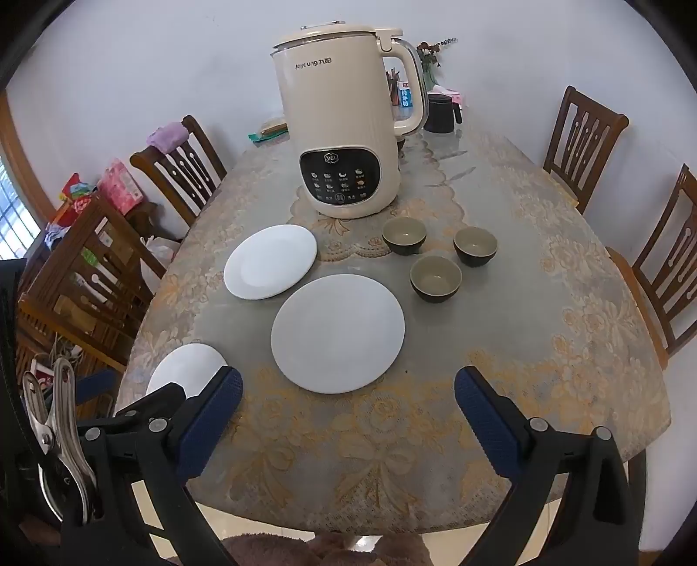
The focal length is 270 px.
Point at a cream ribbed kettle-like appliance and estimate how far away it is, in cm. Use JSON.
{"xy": [344, 130], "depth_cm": 30.0}
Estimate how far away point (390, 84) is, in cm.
79.5
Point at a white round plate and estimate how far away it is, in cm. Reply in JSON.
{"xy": [190, 366], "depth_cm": 29.3}
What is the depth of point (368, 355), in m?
0.277
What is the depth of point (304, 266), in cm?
35.9
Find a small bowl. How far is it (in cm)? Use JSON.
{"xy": [436, 277], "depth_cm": 31.2}
